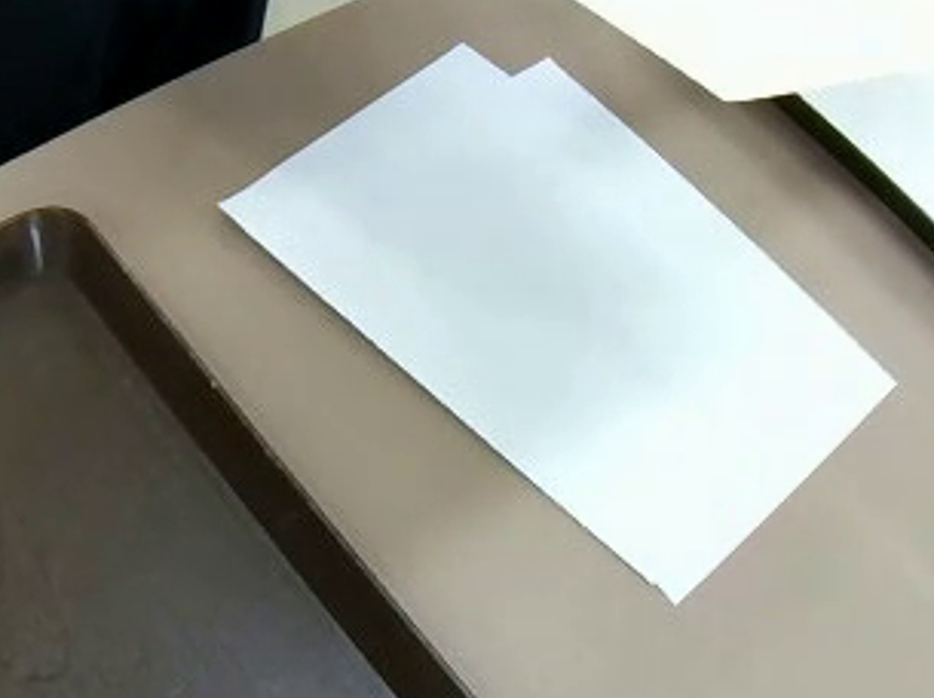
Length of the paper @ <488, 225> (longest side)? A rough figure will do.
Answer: 32 centimetres
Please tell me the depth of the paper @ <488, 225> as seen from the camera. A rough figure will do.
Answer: 60 centimetres
